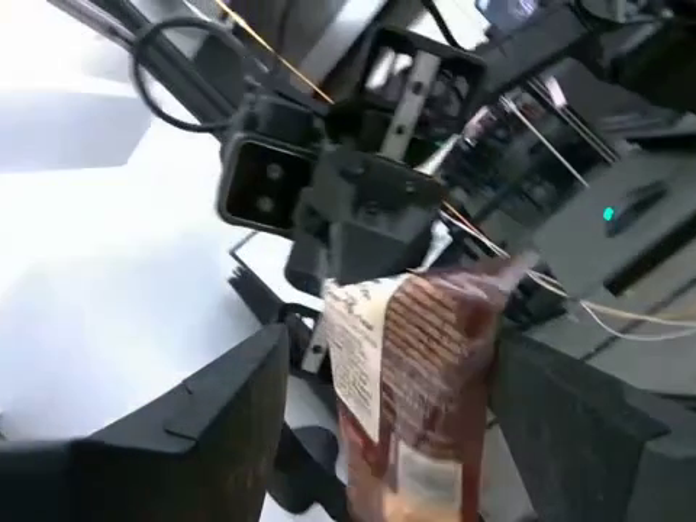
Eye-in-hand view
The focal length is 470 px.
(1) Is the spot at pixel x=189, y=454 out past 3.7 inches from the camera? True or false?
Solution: False.
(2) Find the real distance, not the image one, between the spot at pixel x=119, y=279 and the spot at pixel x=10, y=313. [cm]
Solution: Just about 69.1 centimeters.
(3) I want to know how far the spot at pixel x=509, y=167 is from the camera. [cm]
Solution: Depth: 321.4 centimeters.
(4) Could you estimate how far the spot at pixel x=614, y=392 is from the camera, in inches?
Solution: It's roughly 2.8 inches from the lens.
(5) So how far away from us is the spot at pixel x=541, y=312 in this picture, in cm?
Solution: Somewhere near 323.0 centimeters.
